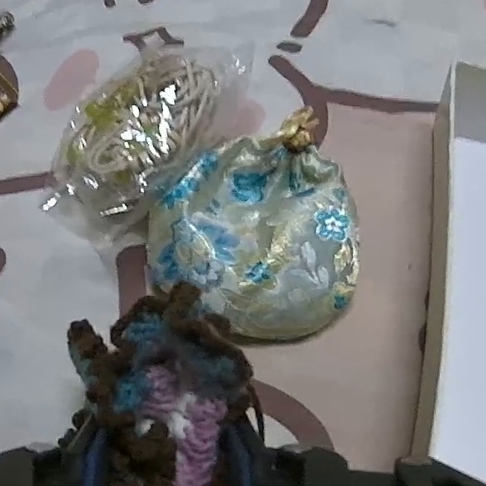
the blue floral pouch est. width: 8.8 centimeters
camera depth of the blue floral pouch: 22.1 centimeters
